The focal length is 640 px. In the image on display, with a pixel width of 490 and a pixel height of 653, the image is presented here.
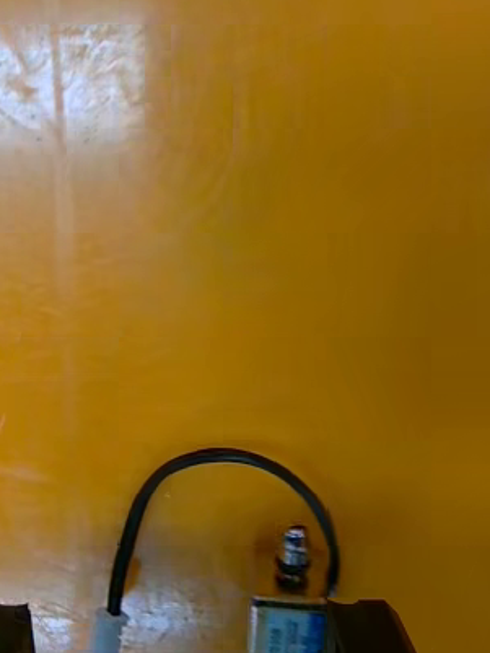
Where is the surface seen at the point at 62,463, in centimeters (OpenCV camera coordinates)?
(-3.5, 2.6, 12.1)

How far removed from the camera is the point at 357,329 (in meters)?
0.117

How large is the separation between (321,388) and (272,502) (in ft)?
0.080

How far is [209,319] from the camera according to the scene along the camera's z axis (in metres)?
0.116

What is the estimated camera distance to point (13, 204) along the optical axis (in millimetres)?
110

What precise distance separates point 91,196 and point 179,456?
2.01 inches

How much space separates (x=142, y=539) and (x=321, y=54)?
9.5 cm

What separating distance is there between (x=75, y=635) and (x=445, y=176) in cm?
11.4

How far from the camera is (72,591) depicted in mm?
127

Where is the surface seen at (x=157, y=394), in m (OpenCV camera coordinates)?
(-0.016, 0.013, 0.118)

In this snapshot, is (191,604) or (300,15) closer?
(300,15)

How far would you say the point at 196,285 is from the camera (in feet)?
0.375

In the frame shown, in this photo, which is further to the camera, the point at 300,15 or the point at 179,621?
the point at 179,621

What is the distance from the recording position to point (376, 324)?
117 millimetres

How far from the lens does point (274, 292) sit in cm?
11.5

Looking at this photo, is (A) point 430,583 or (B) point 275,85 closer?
(B) point 275,85

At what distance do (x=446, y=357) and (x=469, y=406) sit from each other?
10 mm

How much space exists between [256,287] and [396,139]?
3.4cm

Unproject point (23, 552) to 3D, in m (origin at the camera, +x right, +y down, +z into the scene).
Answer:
(-0.044, 0.046, 0.125)

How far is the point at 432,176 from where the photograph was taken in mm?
111

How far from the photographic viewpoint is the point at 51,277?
113 mm
